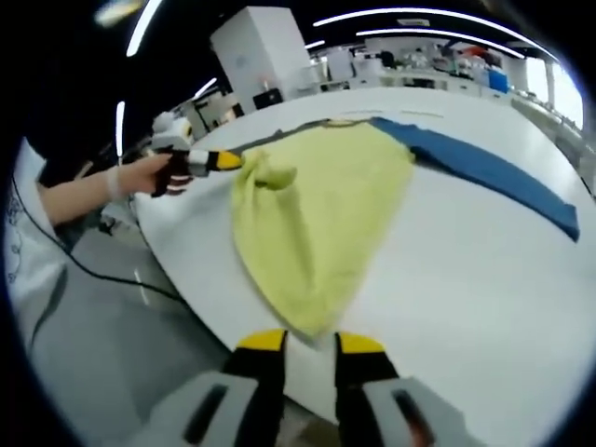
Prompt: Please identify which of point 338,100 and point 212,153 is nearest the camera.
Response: Point 212,153.

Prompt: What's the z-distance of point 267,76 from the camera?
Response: About 2032 millimeters.

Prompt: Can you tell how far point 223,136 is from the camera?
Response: About 885 millimeters.

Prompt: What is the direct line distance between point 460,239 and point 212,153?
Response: About 364 millimeters.

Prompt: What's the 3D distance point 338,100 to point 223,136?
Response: About 627 millimeters.

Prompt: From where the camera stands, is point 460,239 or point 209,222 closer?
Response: Point 460,239.

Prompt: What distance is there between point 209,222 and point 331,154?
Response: About 218 millimeters.

